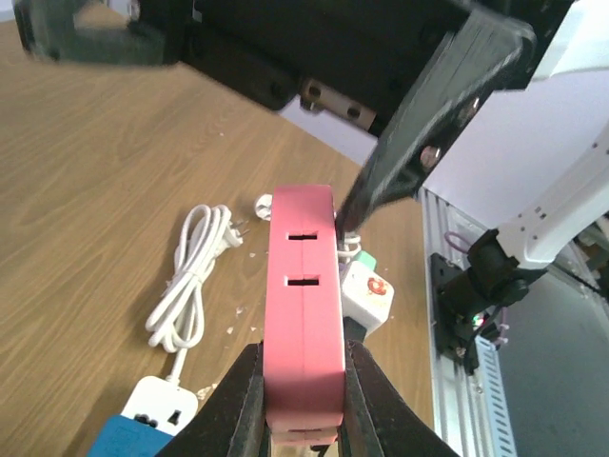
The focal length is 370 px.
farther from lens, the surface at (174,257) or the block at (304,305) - the surface at (174,257)
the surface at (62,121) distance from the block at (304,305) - 19 inches
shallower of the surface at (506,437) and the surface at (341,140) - the surface at (506,437)
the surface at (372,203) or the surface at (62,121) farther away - the surface at (62,121)
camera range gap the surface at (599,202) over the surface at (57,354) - 4 inches
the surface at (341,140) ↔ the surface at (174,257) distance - 18 inches
